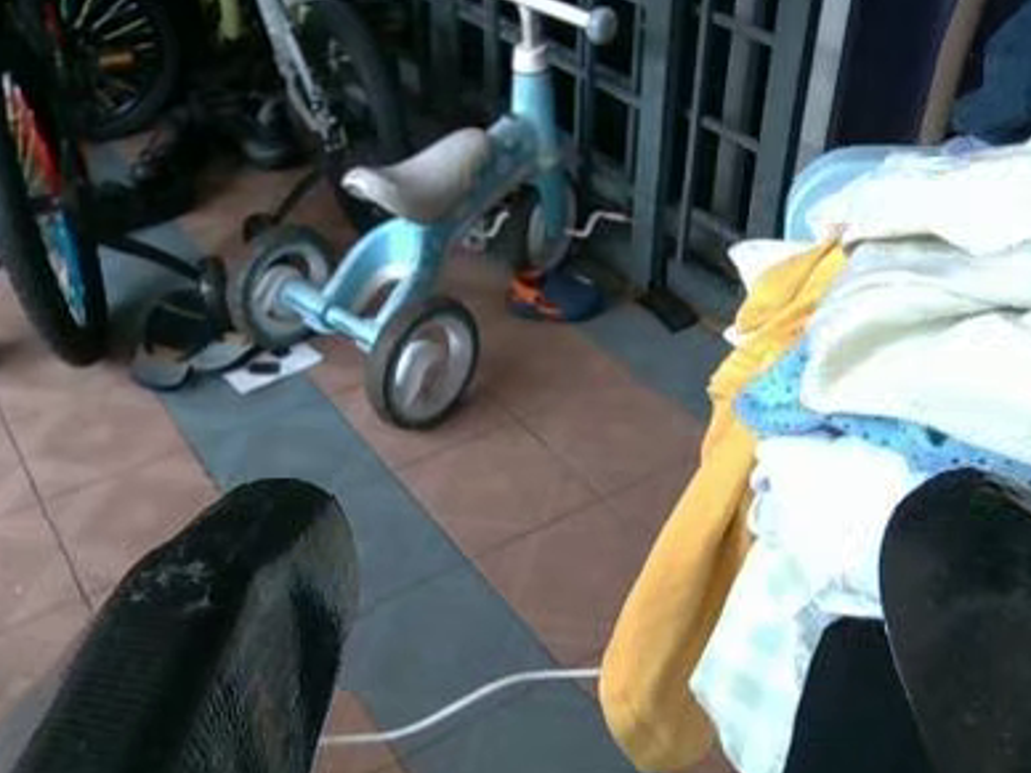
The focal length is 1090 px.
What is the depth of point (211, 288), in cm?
146.0
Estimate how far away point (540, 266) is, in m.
1.569
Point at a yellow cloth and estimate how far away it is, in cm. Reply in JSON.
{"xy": [686, 553], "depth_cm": 45.7}
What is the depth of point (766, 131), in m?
1.329
